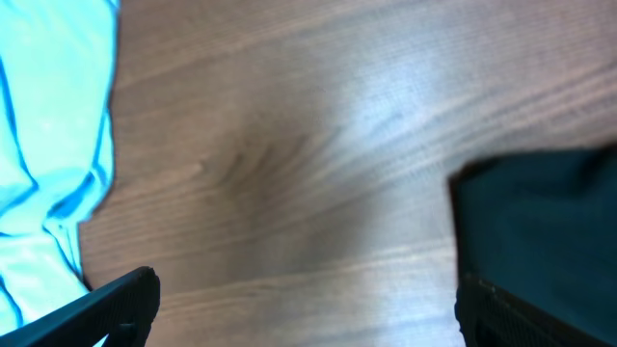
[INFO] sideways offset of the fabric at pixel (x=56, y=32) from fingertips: left by 226 millimeters
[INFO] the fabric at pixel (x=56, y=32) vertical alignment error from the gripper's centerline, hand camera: up by 64 millimeters
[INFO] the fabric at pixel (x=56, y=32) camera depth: 277 millimeters
